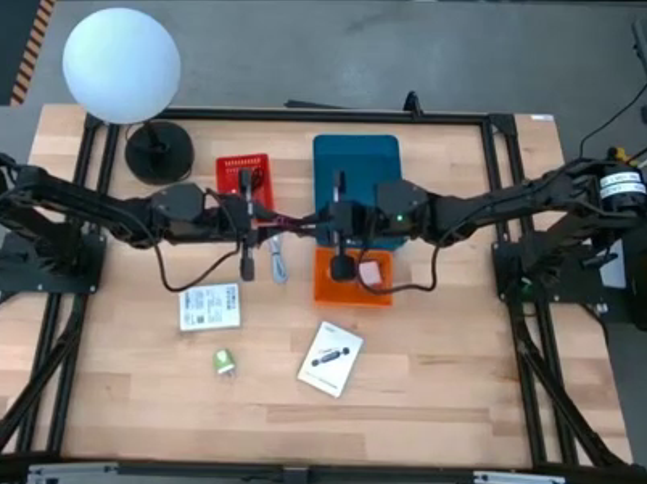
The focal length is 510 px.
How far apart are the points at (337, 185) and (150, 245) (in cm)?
31.9
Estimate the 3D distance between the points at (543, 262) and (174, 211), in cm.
63.4
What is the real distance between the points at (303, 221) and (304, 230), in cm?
1.7
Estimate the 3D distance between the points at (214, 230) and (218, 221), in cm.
1.7
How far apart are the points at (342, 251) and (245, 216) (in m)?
0.187
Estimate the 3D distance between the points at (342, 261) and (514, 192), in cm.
27.9
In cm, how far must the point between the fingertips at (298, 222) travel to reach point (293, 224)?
1.2
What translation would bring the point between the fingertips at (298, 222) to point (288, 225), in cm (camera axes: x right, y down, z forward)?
-1.6, 0.5, -1.1
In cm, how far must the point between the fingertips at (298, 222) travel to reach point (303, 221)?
2.1
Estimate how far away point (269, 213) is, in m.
0.844
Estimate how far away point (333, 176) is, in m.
0.862
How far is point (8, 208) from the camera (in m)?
0.708
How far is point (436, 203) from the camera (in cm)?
82.8
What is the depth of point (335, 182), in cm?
86.0
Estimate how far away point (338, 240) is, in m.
0.866
